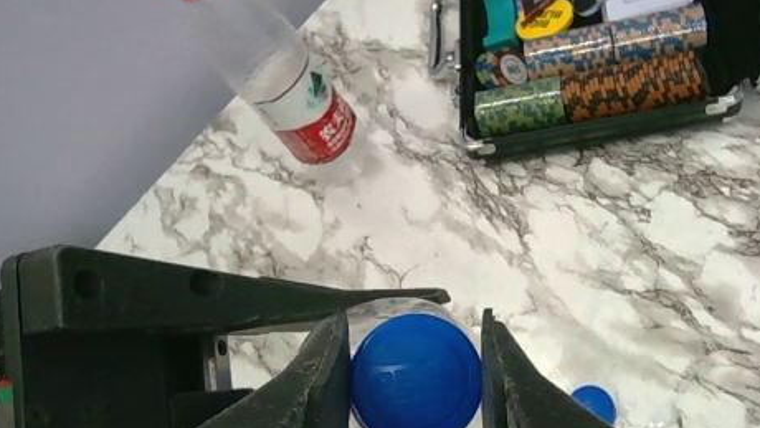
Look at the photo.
Looking at this frame, how far are the fingertips from the red-capped bottle, in centimetres? Digits only.
34
What's the straight-line gap from fingertip to the blue cap located at (417, 366), in centimetres? Digits only.
1
